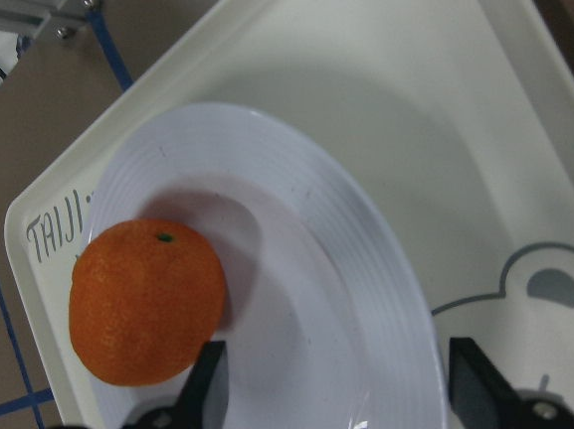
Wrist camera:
Can I get the width of the orange, in m? 0.068 m.
